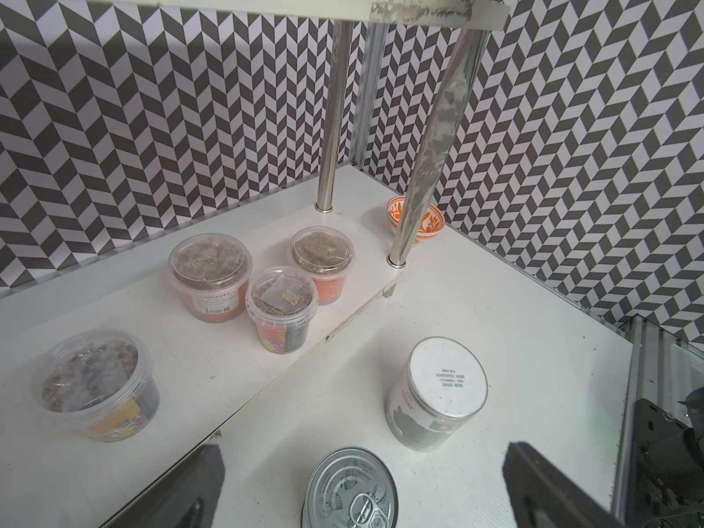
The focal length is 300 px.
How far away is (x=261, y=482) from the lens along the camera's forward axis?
28.3 centimetres

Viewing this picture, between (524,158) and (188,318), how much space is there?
0.63 m

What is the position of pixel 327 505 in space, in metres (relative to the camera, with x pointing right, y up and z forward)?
(-0.020, -0.174, 0.218)

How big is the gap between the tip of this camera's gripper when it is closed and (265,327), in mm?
196

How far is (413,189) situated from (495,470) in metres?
0.33

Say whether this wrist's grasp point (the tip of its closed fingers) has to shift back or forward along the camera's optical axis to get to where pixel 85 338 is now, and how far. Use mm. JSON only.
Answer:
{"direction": "forward", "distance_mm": 126}

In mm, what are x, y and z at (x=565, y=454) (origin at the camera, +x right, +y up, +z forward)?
(267, -225, 364)

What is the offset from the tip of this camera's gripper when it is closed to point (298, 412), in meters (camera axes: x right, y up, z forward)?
(-0.061, -0.107, 0.243)

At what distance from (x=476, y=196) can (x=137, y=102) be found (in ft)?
2.06

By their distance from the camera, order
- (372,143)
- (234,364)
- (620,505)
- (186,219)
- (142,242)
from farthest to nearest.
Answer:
1. (372,143)
2. (186,219)
3. (142,242)
4. (620,505)
5. (234,364)

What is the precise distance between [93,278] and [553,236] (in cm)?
79.7

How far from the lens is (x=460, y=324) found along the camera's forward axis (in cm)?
47.7

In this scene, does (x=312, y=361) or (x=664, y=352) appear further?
(x=664, y=352)

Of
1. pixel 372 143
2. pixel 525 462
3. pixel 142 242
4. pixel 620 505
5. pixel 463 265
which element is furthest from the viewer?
pixel 372 143

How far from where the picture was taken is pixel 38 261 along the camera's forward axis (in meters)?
0.39

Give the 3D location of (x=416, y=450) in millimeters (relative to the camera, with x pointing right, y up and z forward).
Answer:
(73, -201, 330)

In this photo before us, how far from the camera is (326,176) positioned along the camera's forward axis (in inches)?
19.19

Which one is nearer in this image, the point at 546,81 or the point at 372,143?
the point at 546,81

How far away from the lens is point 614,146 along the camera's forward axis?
1.650 feet

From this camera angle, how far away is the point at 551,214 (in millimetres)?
596

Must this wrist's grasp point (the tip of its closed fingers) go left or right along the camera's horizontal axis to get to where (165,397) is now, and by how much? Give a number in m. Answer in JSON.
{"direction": "left", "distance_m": 0.169}

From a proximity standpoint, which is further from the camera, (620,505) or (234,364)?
(620,505)

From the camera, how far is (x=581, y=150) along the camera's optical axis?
530 millimetres

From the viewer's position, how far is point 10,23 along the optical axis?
29.6 cm

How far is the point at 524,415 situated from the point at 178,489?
1.451 ft

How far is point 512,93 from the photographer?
0.56 m

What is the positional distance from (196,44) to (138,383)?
0.42 m
